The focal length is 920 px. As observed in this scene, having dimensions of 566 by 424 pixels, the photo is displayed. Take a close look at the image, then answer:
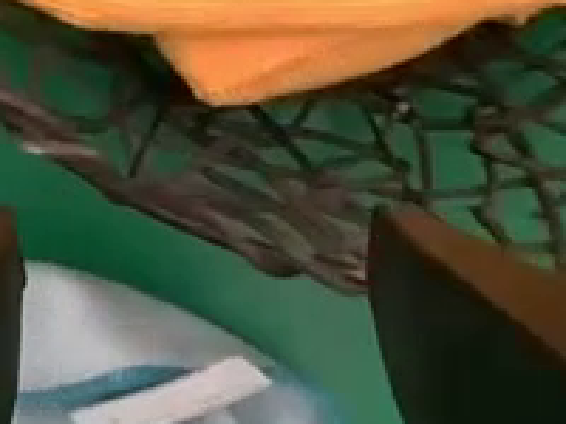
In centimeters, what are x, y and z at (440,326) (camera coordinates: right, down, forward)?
(1.4, 1.1, 9.4)

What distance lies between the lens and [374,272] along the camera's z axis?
0.111m

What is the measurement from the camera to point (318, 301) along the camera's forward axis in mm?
305

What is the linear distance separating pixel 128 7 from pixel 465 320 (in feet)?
0.512

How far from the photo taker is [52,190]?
287mm

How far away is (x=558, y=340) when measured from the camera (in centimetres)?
7.8

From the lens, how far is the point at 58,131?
0.186 meters

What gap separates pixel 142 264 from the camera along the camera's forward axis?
293 mm

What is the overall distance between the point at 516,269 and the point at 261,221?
115 mm

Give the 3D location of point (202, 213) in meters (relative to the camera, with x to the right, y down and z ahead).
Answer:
(-0.018, 0.000, 0.197)

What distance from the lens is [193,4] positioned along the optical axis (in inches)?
8.57

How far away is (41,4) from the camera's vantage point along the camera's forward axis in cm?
22.7

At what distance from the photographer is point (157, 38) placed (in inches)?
9.38

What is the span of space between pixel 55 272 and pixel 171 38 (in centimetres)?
7.9

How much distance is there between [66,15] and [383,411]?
163mm

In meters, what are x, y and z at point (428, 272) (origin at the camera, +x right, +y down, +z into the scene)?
(0.014, 0.006, 0.095)

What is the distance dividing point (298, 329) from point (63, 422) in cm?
8.3
